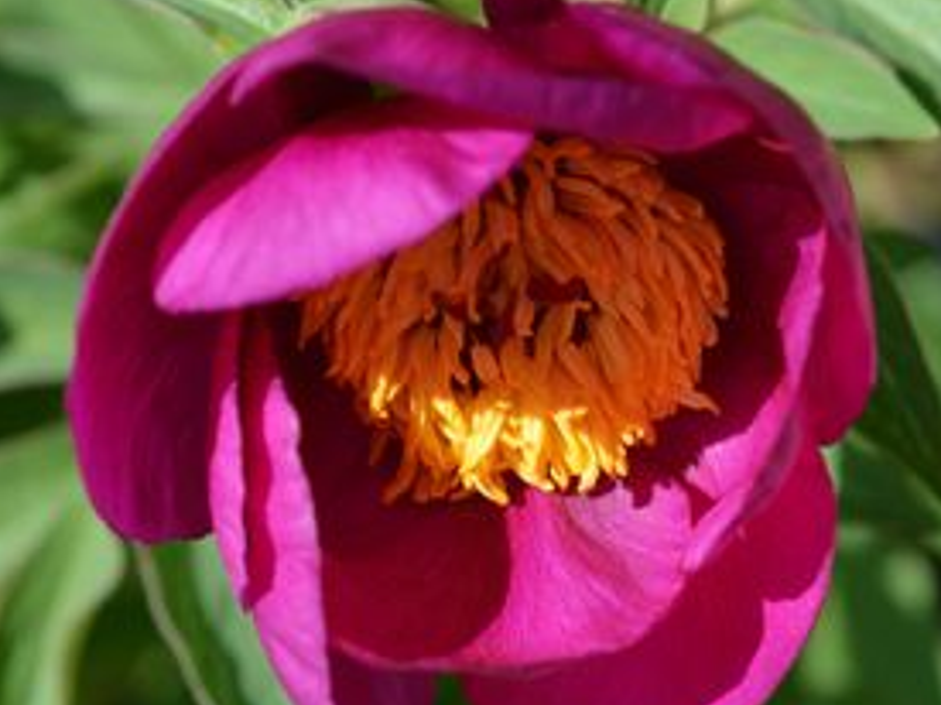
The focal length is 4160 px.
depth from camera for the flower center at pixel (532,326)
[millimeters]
451

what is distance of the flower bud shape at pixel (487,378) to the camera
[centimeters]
44.8

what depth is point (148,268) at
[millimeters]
410

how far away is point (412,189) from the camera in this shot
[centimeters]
39.8

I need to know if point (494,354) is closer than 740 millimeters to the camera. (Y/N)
Y

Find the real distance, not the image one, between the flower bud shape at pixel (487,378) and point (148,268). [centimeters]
5.1

